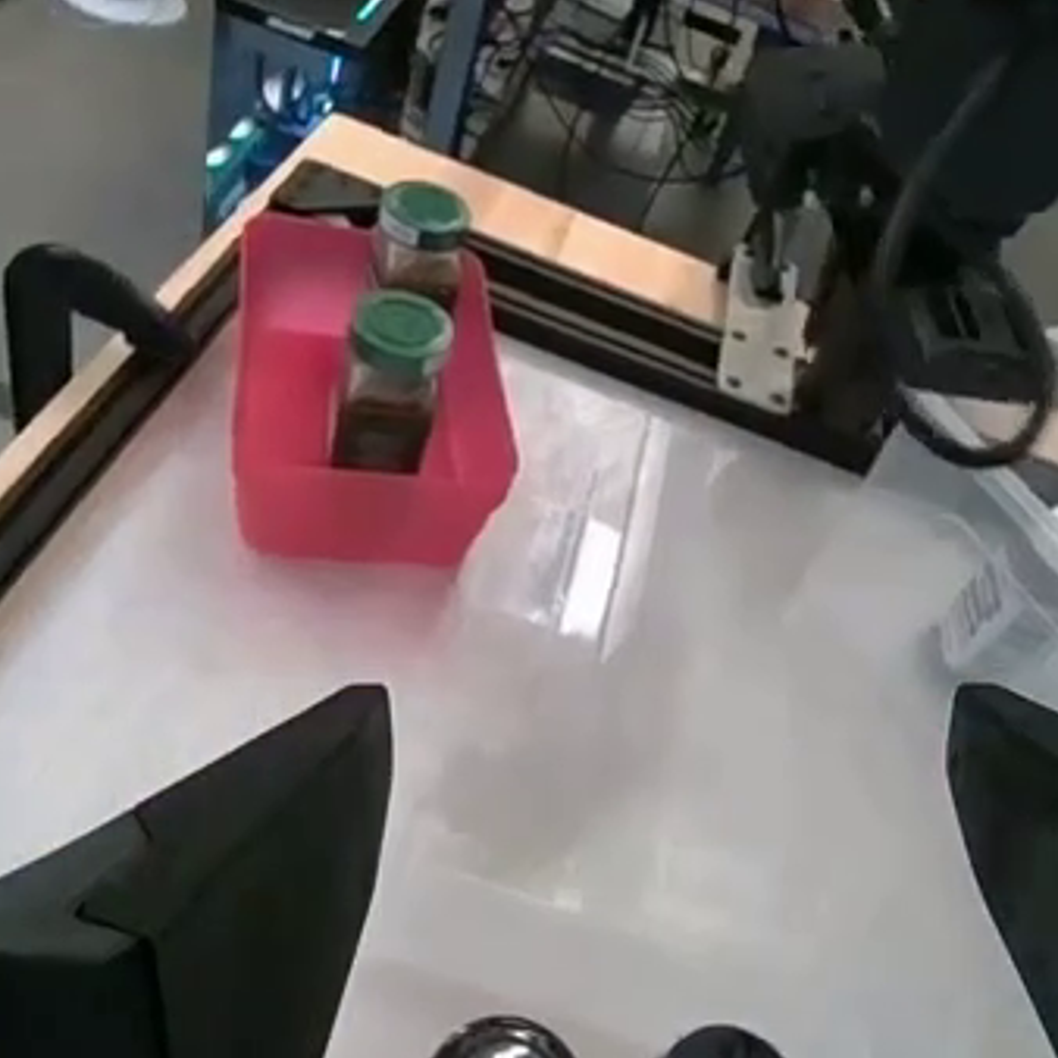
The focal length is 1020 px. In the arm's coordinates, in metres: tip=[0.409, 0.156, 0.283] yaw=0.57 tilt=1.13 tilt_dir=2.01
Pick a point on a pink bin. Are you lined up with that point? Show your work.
Pink bin: at (374, 486)
Spot straight below the gripper: below the image
Error right in the image ≈ -0.047 m
Error up in the image ≈ 0.271 m
Image right, in the arm's axes = (cos(yaw), sin(yaw)) = (cos(0.57), sin(0.57)) = (0.842, 0.540)
Image up, in the arm's axes = (-sin(yaw), cos(yaw)) = (-0.540, 0.842)
Move = error right × image right + error up × image up = -0.047 × (0.842, 0.540) + 0.271 × (-0.540, 0.842) = (-0.186, 0.203) m
Goal = tip + move = (0.409, 0.156) + (-0.186, 0.203) = (0.223, 0.359) m
Distance to move = √((-0.186)² + 0.203²) = 0.275 m
Lined up (within 0.02 m)? 0.275 ≥ 0.02, so no
